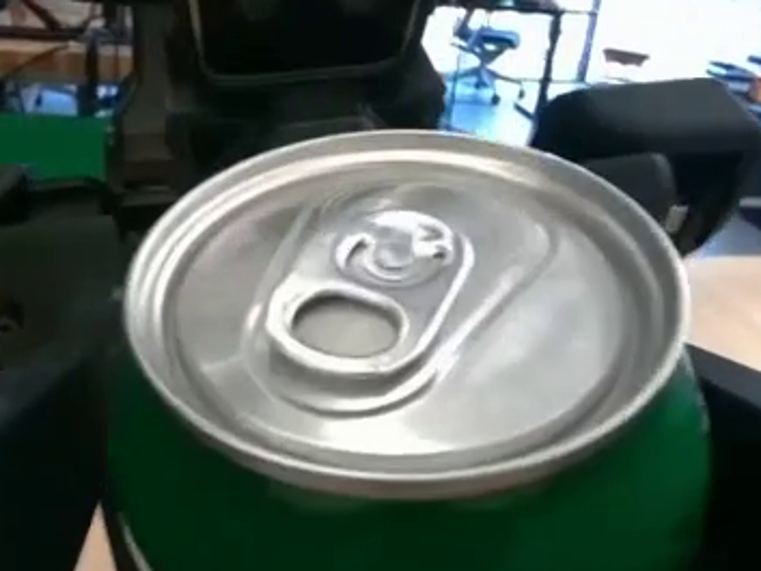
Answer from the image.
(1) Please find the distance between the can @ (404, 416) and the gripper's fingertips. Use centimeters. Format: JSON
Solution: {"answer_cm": 4.3}
